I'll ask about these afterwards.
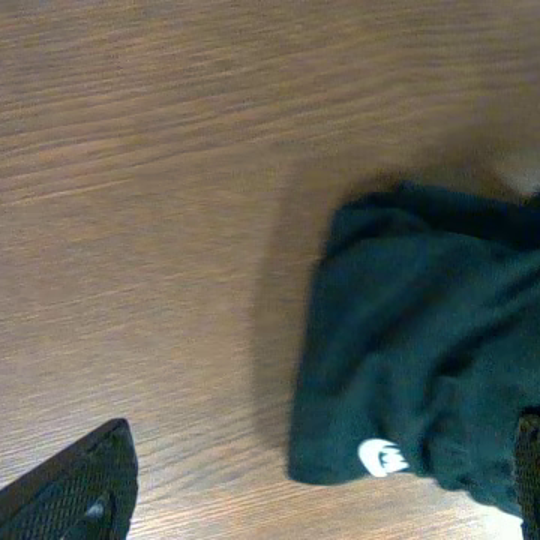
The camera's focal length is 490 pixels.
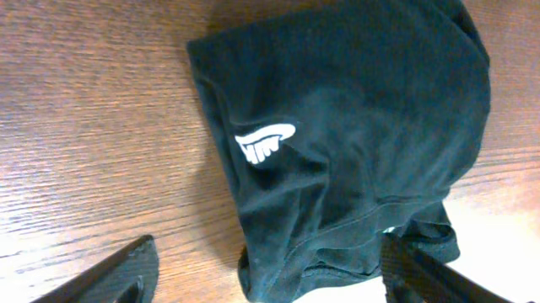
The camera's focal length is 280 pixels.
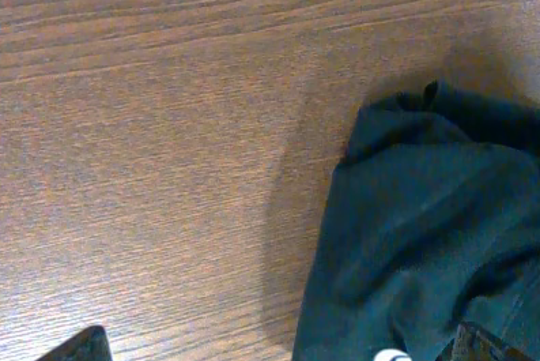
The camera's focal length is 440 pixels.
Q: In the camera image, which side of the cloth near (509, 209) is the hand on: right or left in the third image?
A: left
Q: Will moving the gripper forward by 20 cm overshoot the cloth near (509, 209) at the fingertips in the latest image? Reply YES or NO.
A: YES
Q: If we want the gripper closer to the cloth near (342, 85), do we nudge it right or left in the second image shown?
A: right
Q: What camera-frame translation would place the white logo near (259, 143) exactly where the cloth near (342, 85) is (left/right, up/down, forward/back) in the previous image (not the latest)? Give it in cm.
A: right: 3.6 cm, up: 2.5 cm and back: 0.2 cm
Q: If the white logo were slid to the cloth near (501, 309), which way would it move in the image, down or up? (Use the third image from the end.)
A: up
